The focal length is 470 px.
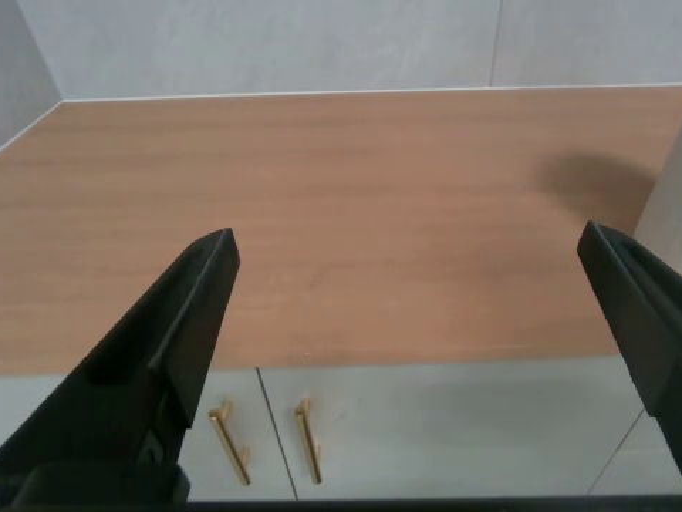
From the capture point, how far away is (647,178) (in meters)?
0.565

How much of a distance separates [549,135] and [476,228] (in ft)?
0.923

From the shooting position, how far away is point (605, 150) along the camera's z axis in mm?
629

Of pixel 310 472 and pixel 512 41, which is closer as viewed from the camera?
pixel 310 472

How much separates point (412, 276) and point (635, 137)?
0.475m

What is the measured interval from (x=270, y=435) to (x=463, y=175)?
391mm

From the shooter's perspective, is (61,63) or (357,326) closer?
(357,326)

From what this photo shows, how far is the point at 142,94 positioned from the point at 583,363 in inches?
32.80

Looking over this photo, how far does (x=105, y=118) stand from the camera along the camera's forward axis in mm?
801

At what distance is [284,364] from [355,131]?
0.441 meters

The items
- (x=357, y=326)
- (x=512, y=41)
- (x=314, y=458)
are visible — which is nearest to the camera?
(x=357, y=326)

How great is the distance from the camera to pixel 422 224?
514 millimetres

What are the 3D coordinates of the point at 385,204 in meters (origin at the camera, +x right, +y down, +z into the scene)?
(0.052, -0.062, 0.549)

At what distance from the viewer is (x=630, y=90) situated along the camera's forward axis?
2.652 feet

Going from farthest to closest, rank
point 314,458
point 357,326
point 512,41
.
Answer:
point 512,41
point 314,458
point 357,326

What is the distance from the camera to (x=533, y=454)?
0.528 metres

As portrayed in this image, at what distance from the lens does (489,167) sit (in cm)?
60.7

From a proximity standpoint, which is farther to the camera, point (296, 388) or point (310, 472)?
point (310, 472)

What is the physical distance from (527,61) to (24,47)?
0.846 m

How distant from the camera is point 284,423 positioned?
46.8 centimetres

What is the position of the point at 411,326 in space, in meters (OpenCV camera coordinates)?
(0.060, 0.061, 0.398)

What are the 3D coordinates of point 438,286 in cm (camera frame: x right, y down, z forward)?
(9.2, 2.9, 43.5)

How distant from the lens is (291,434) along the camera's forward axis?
485 millimetres
